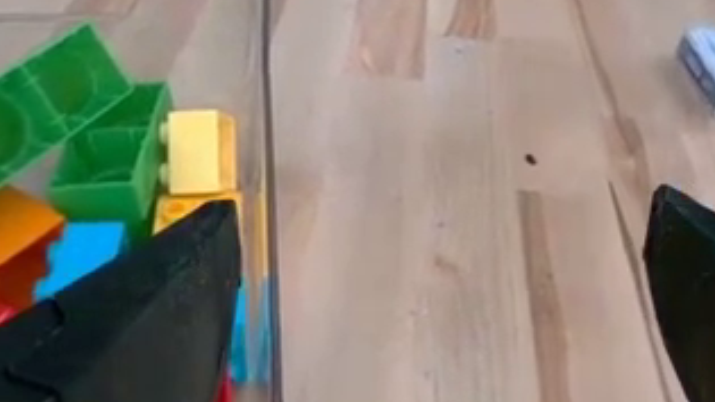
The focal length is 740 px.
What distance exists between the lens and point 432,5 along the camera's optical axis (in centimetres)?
45.7

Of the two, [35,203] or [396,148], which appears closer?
[35,203]

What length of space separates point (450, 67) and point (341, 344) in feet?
0.627

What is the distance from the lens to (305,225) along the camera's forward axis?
12.45 inches

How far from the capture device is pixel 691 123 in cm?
38.0

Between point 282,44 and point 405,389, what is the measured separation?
0.738 feet

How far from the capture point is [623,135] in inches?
14.54

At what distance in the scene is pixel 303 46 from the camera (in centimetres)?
41.6

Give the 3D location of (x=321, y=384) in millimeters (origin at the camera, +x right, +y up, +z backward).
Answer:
(-12, -62, -264)

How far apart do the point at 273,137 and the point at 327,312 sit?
0.105m

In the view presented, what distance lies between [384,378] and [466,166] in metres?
0.119

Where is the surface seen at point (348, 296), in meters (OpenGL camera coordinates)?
(-0.003, -0.036, -0.291)

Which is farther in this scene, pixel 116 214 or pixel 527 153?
pixel 527 153

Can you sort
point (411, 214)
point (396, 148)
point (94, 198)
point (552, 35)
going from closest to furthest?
point (94, 198)
point (411, 214)
point (396, 148)
point (552, 35)

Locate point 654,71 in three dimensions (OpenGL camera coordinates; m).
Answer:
(0.170, 0.074, -0.413)

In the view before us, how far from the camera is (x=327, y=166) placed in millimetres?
343

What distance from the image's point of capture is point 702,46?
1.325 feet

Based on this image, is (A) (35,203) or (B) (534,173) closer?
(A) (35,203)

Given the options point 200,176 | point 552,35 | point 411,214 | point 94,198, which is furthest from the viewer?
point 552,35

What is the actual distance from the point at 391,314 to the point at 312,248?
4.4 cm

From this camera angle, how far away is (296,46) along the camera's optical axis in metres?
0.416

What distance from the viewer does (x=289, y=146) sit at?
0.353 metres

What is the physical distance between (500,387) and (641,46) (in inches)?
10.23
